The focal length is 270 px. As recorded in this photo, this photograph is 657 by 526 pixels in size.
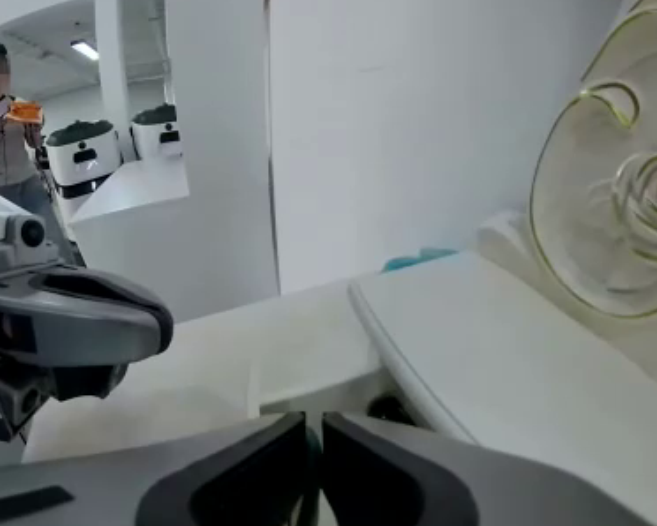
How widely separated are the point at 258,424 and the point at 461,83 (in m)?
0.304

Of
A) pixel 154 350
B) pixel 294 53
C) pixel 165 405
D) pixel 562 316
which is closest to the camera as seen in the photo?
pixel 154 350

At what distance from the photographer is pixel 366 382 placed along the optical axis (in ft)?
0.501

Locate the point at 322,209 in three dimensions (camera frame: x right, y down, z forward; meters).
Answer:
(-0.012, -0.106, 0.523)

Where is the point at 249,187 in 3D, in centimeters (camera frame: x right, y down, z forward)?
(-22.9, -22.1, 75.2)

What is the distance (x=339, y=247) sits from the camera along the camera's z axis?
19.31 inches

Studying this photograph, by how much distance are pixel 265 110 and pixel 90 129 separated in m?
1.564

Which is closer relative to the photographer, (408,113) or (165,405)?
(165,405)

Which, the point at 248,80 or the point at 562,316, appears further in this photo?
the point at 248,80

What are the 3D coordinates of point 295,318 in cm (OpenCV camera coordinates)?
(-3.4, 5.9, 27.7)

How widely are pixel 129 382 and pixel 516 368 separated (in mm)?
302

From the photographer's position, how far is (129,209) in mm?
643

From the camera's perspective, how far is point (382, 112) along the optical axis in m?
0.316

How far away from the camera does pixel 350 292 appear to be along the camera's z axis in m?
0.175

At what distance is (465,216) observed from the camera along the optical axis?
248 mm

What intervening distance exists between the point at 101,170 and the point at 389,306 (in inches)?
81.52

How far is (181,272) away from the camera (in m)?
0.792

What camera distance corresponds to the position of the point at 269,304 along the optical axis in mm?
294

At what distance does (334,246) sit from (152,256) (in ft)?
1.946

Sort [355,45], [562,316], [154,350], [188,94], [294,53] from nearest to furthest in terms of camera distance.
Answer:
[154,350]
[562,316]
[355,45]
[294,53]
[188,94]

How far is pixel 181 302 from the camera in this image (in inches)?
33.08

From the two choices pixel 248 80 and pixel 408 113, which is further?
pixel 248 80

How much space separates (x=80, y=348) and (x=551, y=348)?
250 millimetres
